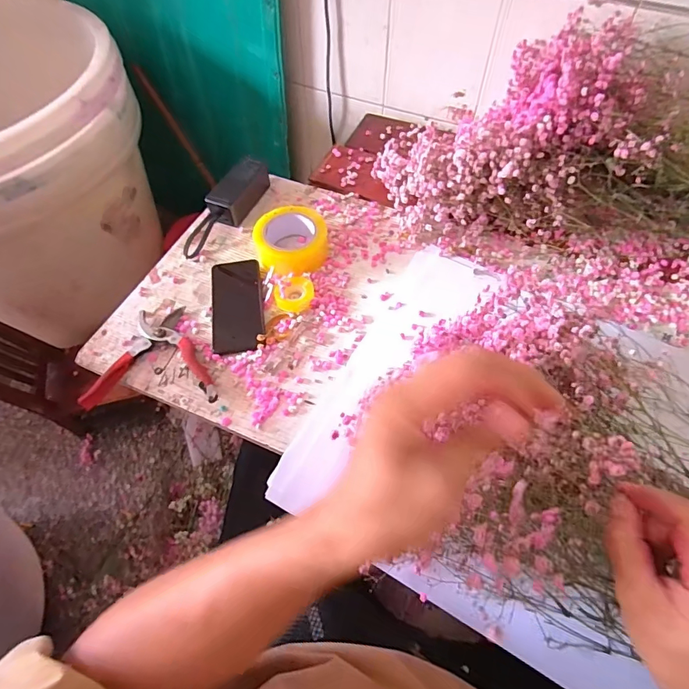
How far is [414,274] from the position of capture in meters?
0.686

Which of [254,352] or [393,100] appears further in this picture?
[393,100]

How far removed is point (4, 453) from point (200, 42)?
3.996 ft

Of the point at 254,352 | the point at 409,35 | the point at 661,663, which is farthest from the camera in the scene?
the point at 409,35

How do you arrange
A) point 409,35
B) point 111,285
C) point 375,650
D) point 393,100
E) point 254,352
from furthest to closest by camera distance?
point 111,285 > point 393,100 > point 409,35 > point 254,352 > point 375,650

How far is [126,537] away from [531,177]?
3.902 ft

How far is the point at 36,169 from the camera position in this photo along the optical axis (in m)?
0.805

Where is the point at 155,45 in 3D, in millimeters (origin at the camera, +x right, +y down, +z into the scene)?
(-490, -777, 1113)

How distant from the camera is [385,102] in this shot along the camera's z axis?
0.958 metres

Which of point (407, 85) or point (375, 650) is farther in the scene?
point (407, 85)

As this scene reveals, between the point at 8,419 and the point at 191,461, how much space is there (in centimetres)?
59.1

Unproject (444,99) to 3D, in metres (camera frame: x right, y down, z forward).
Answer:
(0.209, -0.510, 0.895)

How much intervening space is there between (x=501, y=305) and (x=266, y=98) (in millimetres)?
857

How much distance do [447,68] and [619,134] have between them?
37.3cm

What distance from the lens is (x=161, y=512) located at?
108.2 centimetres

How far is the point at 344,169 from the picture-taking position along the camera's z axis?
84.2 cm

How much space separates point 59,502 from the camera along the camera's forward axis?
3.682 ft

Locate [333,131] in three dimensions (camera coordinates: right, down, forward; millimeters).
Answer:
(-27, -528, 1066)

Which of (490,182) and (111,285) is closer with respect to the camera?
(490,182)

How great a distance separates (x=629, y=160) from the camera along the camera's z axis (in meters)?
0.651

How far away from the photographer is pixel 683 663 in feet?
0.773

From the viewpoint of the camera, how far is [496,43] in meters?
0.786

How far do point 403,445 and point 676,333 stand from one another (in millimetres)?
627
